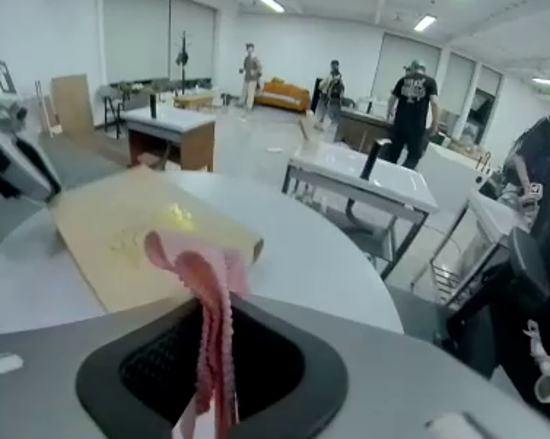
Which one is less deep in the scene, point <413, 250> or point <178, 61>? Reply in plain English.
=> Point <413, 250> is in front.
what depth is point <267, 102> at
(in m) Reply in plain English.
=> Roughly 5.92m from the viewpoint.
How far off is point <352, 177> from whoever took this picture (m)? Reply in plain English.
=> It's 1.01m away.
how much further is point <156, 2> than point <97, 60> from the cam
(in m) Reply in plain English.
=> Just about 0.43m.
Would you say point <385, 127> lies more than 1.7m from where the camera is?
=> Yes
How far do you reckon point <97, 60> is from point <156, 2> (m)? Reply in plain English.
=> roughly 1.95m
